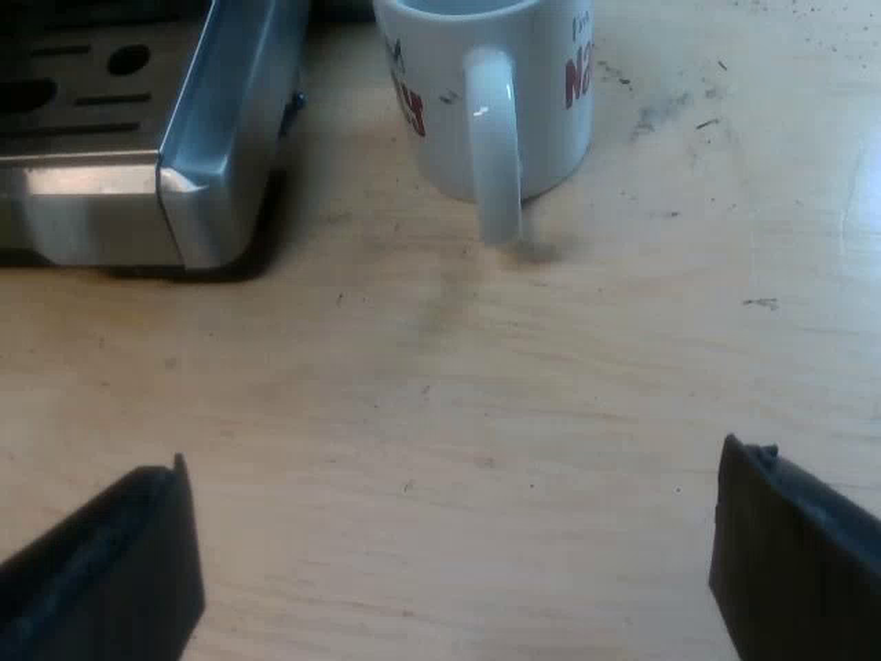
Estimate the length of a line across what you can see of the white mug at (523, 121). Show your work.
Physical size: about 7.8 cm
Edge pixels: (406, 121), (592, 121)
Size in the image = 592 - 406 = 186 px
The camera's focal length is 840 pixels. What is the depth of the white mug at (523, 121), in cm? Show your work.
Depth = focal length * physical size / size in the image = 840 * 7.8 / 186 = 35.2 cm
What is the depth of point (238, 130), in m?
0.332
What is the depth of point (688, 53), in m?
0.387
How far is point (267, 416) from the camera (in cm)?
32.2
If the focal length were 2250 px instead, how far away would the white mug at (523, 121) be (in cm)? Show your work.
Depth = focal length * physical size / size in the image = 2250 * 7.8 / 186 = 94.4 cm
